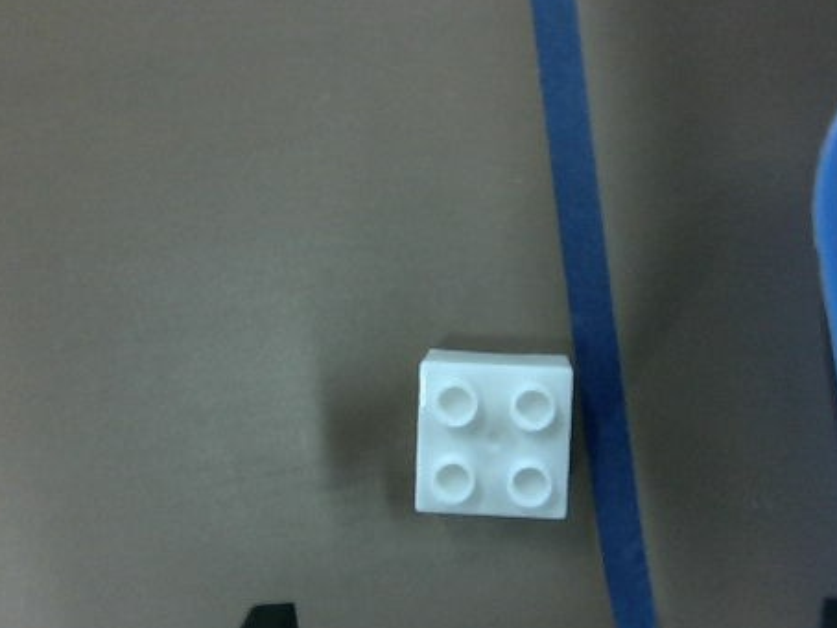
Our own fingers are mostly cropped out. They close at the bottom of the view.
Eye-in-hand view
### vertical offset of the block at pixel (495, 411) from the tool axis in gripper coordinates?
It's 3.3 centimeters up.

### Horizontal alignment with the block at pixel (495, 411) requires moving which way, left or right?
Left, that's it.

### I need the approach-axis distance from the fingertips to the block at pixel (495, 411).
Still 2.4 centimeters.

